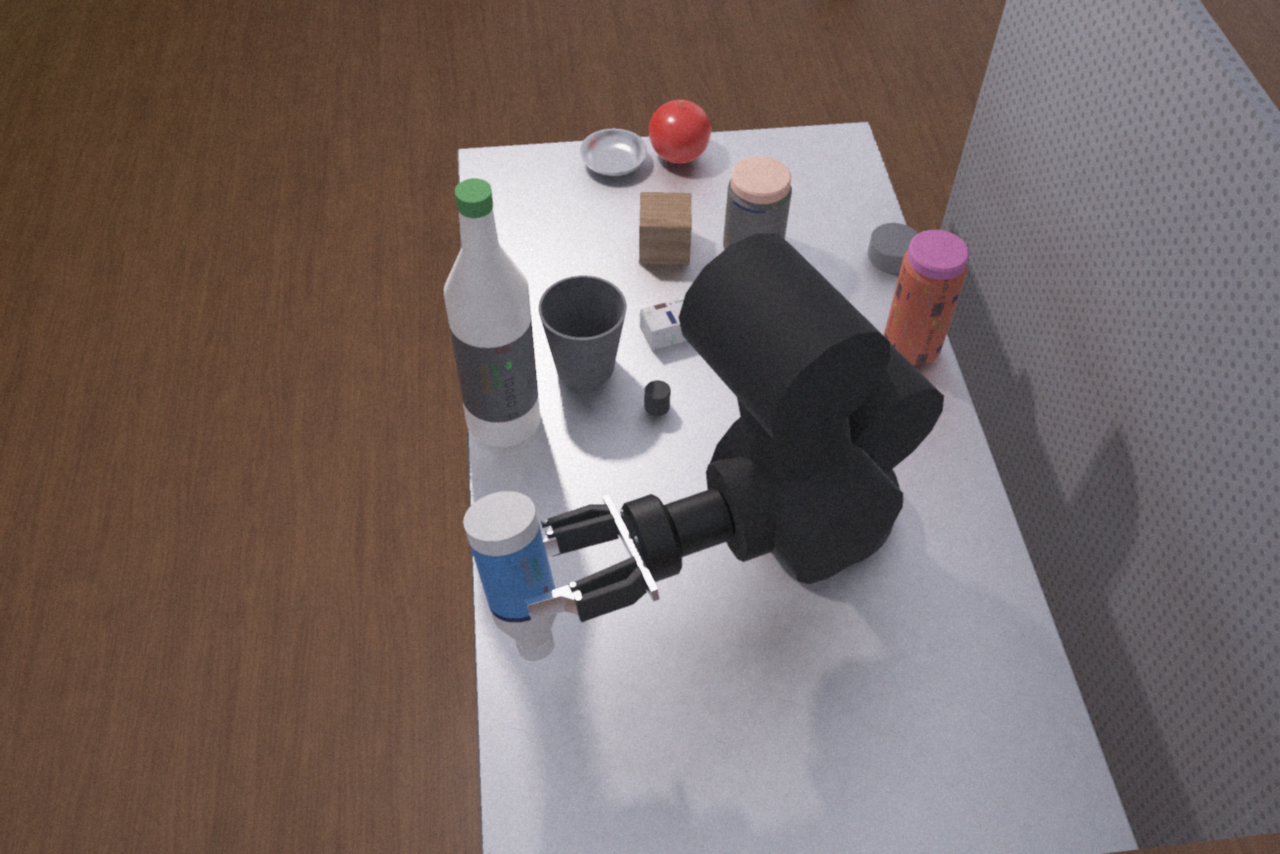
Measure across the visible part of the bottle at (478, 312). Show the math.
Actual size: about 7.2 cm
Endpoints: (448, 316), (530, 307)
Size in pixels = sqrt((530 - 448)^2 + (316 - 307)^2) = 82 px
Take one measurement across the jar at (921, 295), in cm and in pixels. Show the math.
Actual size: about 6.1 cm
Endpoints: (896, 287), (955, 306)
Size in pixels = sqrt((955 - 896)^2 + (306 - 287)^2) = 62 px
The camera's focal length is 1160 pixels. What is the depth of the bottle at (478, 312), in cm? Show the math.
Depth = focal length * actual size / size in pixels = 1160 * 7.2 / 82 = 101.9 cm
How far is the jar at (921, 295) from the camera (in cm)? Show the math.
Depth = focal length * actual size / size in pixels = 1160 * 6.1 / 62 = 114.1 cm
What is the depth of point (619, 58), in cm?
308.9
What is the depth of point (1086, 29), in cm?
119.4
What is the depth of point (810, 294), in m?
0.821
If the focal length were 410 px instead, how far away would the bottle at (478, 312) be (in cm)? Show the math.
Depth = focal length * actual size / size in pixels = 410 * 7.2 / 82 = 36.0 cm
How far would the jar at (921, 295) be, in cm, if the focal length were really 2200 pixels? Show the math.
Depth = focal length * actual size / size in pixels = 2200 * 6.1 / 62 = 216.5 cm
